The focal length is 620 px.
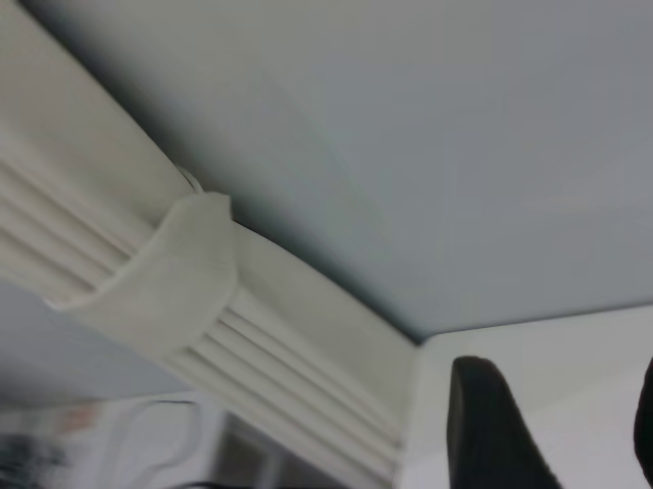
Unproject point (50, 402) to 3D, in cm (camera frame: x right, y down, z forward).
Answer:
(-60.4, 32.4, 134.9)

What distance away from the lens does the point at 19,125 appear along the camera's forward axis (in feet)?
1.47

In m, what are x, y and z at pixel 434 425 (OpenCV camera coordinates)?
(0.117, 0.203, 0.732)

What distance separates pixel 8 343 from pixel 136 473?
12.13 inches

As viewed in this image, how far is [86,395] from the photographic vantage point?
124.6 centimetres

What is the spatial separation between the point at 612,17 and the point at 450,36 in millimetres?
100

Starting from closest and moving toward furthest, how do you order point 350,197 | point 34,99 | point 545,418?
point 34,99
point 350,197
point 545,418

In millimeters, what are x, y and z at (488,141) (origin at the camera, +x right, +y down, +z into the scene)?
(123, -89, 499)

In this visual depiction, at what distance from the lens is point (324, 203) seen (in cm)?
61.6

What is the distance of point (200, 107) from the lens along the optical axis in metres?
0.54

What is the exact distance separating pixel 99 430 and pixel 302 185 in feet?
2.83

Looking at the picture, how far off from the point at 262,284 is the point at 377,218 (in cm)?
13.2

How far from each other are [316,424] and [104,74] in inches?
16.77

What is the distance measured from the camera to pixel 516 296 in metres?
0.69

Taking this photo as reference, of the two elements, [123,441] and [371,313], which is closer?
[371,313]

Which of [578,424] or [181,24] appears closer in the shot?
[181,24]

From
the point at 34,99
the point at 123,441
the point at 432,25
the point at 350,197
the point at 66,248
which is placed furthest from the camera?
the point at 123,441

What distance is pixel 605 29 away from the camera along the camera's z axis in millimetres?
397

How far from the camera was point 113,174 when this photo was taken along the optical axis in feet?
1.65

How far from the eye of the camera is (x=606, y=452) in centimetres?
12.5

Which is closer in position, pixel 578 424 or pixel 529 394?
pixel 578 424

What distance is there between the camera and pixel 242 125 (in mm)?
544

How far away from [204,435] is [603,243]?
27.67 inches
